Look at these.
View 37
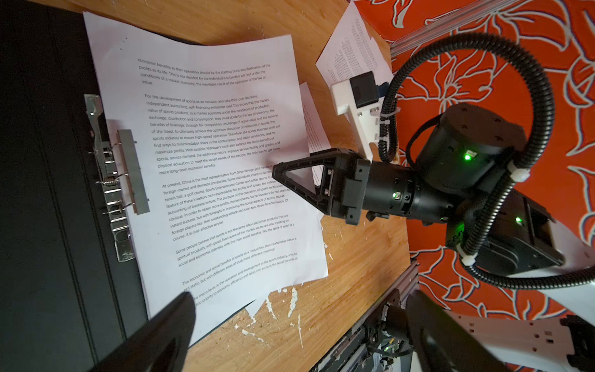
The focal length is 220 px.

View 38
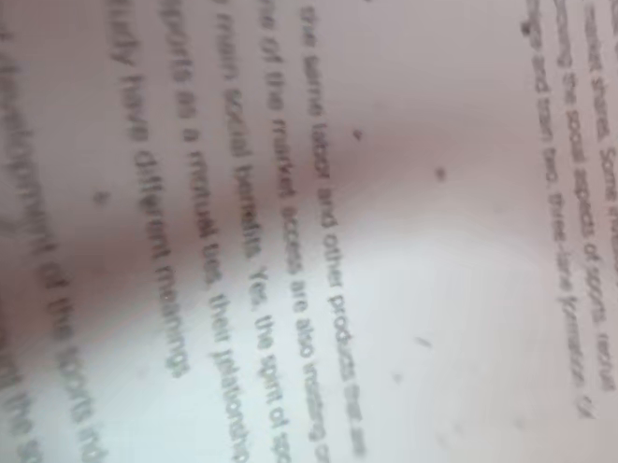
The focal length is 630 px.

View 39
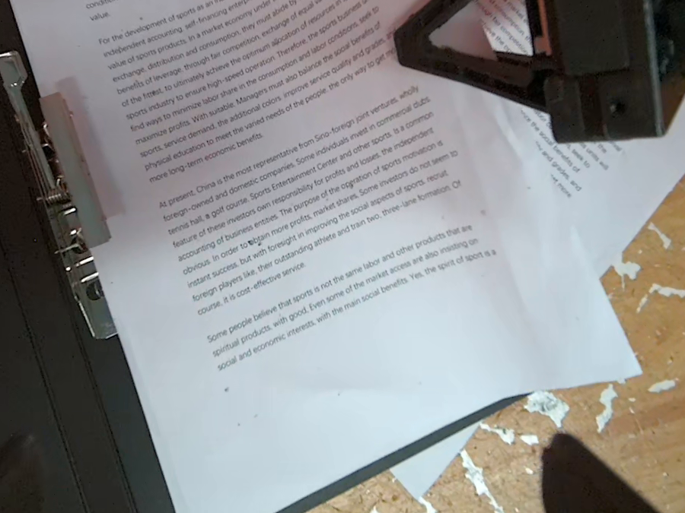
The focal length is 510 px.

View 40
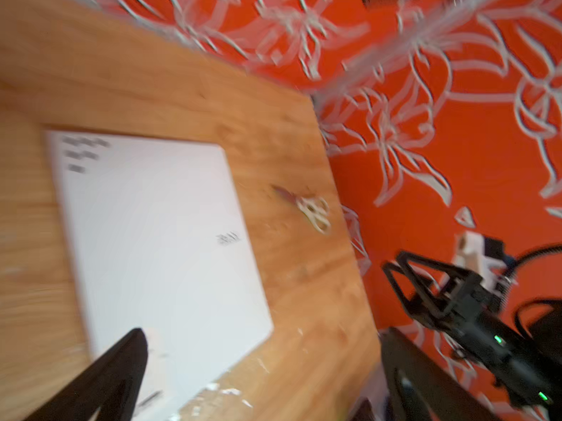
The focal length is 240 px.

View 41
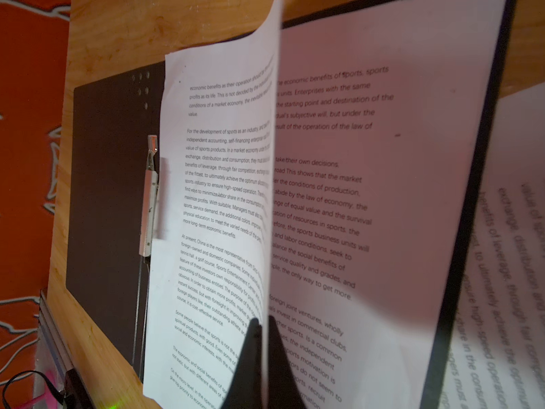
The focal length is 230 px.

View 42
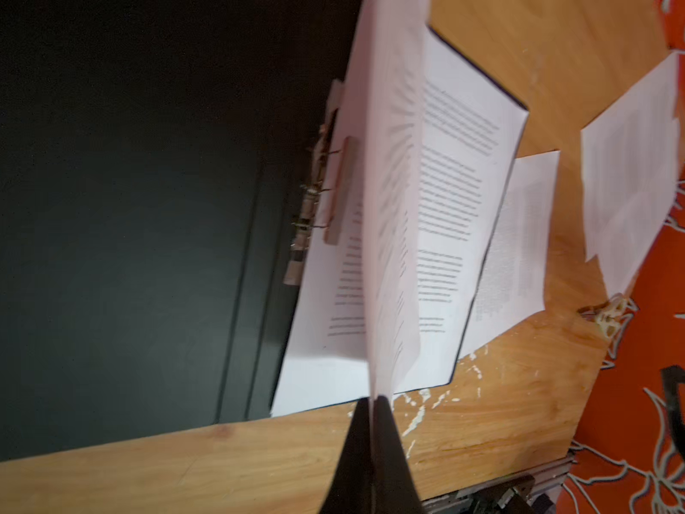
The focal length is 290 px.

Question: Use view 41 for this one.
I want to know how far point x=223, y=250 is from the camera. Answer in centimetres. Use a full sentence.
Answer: From the look of it, point x=223, y=250 is 18 centimeters from the camera.

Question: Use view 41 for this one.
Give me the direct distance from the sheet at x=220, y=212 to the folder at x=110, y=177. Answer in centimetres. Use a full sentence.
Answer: The direct distance between the sheet at x=220, y=212 and the folder at x=110, y=177 works out to 20 centimeters.

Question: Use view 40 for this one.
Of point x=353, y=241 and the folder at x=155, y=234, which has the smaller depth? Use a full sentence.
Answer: Between point x=353, y=241 and the folder at x=155, y=234, the lens is nearest to the folder at x=155, y=234.

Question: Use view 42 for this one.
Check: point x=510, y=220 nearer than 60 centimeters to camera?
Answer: yep

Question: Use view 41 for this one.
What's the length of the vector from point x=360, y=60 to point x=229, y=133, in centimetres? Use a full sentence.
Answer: Measured in 3D, the distance from point x=360, y=60 to point x=229, y=133 is 10 centimeters.

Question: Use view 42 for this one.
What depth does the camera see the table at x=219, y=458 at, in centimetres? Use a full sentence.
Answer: The table at x=219, y=458 sits 23 centimeters from the camera.

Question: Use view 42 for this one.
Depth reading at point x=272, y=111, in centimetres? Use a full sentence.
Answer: The picture puts point x=272, y=111 at a depth of 18 centimeters.

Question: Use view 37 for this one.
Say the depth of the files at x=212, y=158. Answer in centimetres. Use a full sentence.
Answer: Seen from the camera, the files at x=212, y=158 lie at a depth of 26 centimeters.

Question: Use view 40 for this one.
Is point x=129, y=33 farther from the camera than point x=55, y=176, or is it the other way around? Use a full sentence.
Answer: In terms of distance to the camera, between point x=129, y=33 and point x=55, y=176 the larger belongs to point x=129, y=33.

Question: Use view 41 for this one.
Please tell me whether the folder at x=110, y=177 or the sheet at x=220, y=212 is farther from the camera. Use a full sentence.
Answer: As for the folder at x=110, y=177 and the sheet at x=220, y=212, the farther away is the folder.

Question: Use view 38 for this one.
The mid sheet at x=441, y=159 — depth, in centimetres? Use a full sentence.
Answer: The camera is separated from the mid sheet at x=441, y=159 by 11 centimeters.

